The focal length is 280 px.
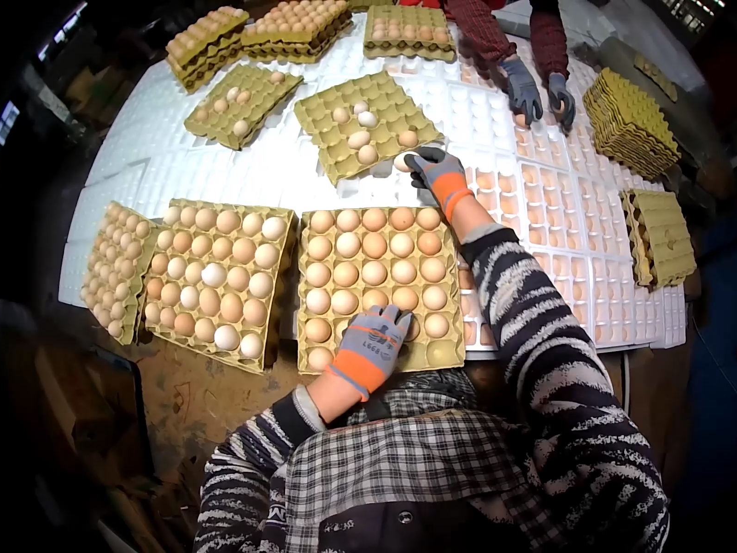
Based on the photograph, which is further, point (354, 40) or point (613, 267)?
point (354, 40)

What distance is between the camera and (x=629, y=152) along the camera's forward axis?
528mm

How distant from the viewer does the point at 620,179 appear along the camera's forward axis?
605 mm

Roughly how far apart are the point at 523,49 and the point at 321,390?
4.227 feet

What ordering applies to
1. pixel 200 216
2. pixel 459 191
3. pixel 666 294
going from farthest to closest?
pixel 666 294
pixel 200 216
pixel 459 191

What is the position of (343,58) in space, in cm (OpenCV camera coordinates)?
(-10.6, -69.4, 70.6)

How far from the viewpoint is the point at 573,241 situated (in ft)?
1.916

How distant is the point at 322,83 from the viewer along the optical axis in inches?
26.91

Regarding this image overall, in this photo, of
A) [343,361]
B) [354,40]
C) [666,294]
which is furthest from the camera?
[354,40]

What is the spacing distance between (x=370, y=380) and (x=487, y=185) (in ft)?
1.693

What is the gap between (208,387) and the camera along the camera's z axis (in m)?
1.280

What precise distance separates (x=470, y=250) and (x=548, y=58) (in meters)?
0.770

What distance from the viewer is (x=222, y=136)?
2.007 ft

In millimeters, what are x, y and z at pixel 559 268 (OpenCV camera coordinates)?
(462, -19, 575)

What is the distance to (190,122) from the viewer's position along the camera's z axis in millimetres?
623

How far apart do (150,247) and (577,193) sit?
3.482ft

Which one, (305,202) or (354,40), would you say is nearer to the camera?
(305,202)

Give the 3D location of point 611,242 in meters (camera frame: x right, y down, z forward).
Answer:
(0.669, -0.095, 0.565)

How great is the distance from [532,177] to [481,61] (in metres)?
0.484

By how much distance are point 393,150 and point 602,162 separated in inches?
26.97

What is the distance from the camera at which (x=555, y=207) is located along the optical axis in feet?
1.942

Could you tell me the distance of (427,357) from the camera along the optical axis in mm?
460

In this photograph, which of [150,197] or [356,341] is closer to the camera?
[356,341]
